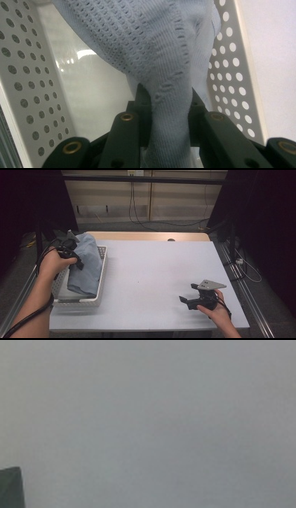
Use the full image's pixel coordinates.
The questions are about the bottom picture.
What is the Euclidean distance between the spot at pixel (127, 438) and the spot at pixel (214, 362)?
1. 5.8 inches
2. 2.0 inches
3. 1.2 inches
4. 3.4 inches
4. 3.4 inches
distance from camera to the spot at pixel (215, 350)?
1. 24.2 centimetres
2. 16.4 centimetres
1. 24.2 centimetres
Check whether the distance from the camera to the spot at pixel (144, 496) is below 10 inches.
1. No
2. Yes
2. Yes
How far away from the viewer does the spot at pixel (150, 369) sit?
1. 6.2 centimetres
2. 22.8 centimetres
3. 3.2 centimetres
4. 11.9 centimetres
2. 22.8 centimetres
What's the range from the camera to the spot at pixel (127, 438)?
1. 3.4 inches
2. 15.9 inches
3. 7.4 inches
3. 7.4 inches
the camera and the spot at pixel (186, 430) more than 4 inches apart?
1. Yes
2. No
1. Yes
